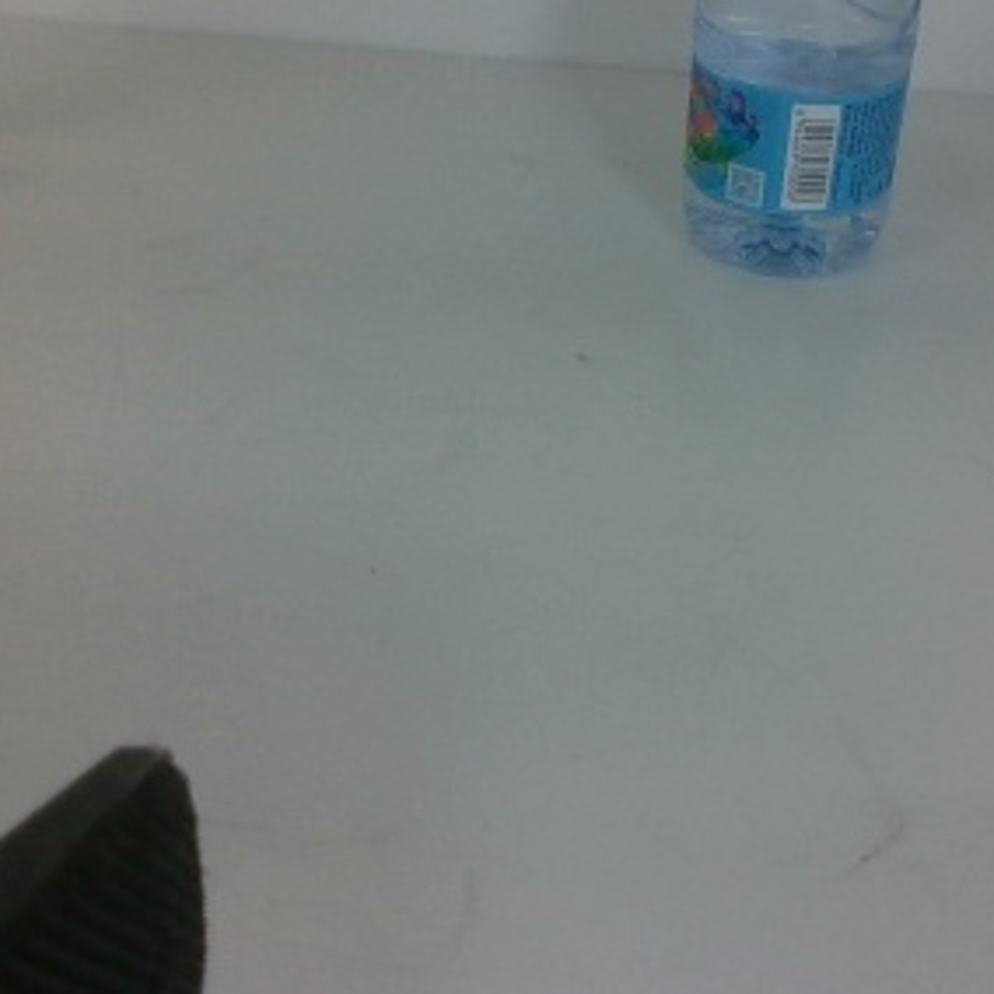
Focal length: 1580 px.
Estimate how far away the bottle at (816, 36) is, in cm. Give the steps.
Actual size ≈ 6.3 cm
Opposite edges: (694, 28), (914, 43)
Apparent size = √((914 − 694)² + (43 − 28)²) = 221 px
Depth = focal length × actual size / apparent size = 1580 × 6.3 / 221 = 45.0 cm
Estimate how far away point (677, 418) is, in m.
0.414
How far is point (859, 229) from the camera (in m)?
0.481
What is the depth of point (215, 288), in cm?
45.8
